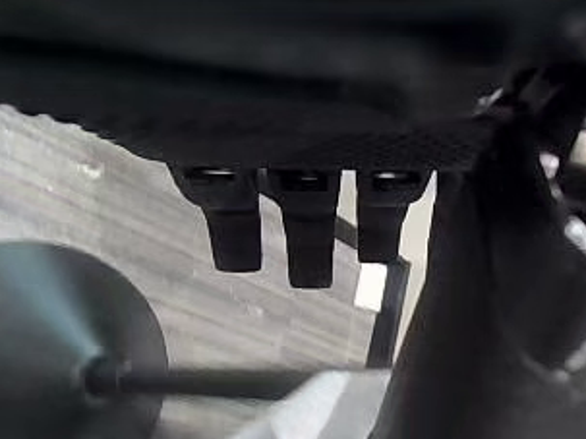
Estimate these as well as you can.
Out of point (109, 372) and point (343, 120), the one further from the camera is point (109, 372).
The range from the camera to point (64, 84) is 2.7in.
Point (503, 387) has a depth from the camera of 2.6in.
As the crow flies, point (64, 84) to point (414, 120) is 1.5in.
In camera coordinates, point (509, 389) has a depth of 2.6in.
From the lens, point (414, 120) is about 2.7in away.
